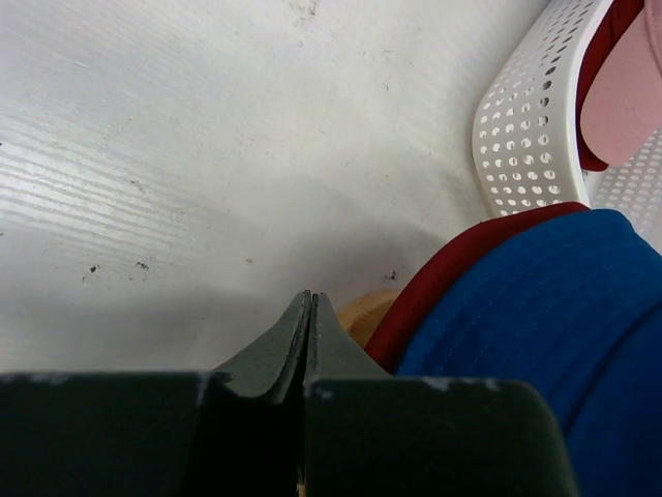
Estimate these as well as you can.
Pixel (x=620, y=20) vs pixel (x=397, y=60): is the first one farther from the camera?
Yes
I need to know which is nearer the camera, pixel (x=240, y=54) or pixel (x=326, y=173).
Pixel (x=240, y=54)
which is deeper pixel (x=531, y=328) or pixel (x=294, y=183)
Pixel (x=294, y=183)
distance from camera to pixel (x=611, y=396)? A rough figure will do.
0.11 metres
